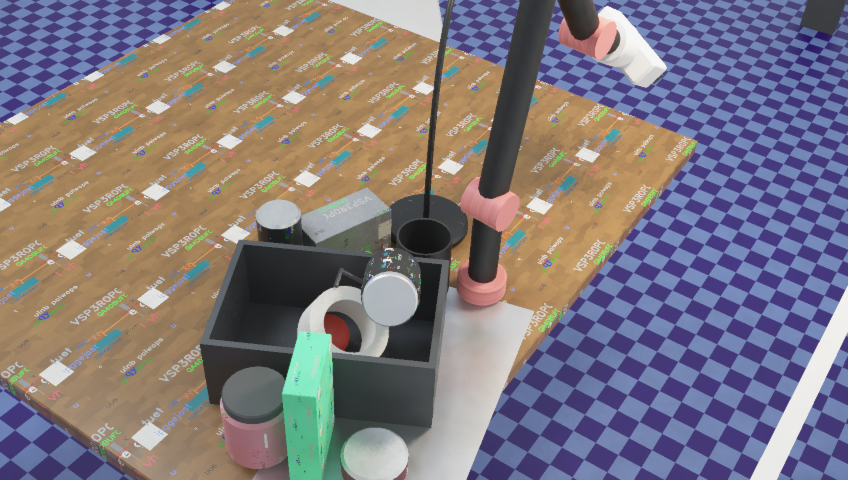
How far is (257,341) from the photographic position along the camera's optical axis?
137.8 cm

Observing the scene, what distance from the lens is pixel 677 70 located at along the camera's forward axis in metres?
3.505

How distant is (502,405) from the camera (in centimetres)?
232.8

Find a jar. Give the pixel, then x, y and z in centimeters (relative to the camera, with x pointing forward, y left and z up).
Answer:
(254, 417), at (115.3, 20.3, -21.2)

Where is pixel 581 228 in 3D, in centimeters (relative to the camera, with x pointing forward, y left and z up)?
(159.6, -26.1, 1.9)

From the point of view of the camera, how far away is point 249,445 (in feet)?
3.880

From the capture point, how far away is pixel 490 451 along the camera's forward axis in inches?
87.67

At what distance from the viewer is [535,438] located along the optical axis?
2.259m

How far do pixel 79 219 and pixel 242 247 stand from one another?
374 millimetres

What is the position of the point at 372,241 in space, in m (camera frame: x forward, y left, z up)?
(1.508, 0.081, -0.002)

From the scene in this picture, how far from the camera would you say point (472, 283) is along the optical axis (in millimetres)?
1438

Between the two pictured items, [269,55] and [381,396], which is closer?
[381,396]

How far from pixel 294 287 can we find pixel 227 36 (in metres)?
0.812

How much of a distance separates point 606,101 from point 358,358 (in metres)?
2.330

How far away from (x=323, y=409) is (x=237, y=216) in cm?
52.0

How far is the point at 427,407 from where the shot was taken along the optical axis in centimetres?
125.3

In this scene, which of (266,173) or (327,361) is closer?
(327,361)

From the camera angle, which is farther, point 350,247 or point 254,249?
point 350,247
